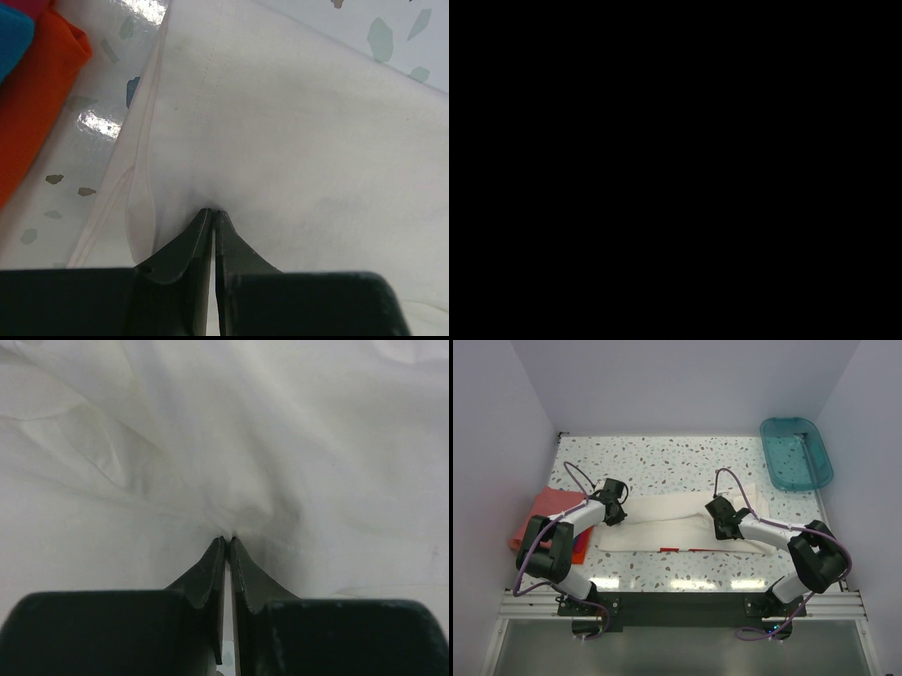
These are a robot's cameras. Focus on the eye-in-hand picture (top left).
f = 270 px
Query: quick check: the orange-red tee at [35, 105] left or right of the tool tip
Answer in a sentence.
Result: With respect to the fingers, the orange-red tee at [35, 105] is located on the left.
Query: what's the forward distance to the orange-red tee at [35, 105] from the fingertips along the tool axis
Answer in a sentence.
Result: Looking down the gripper's axis, the fingertips are behind the orange-red tee at [35, 105] by 1.1 centimeters.
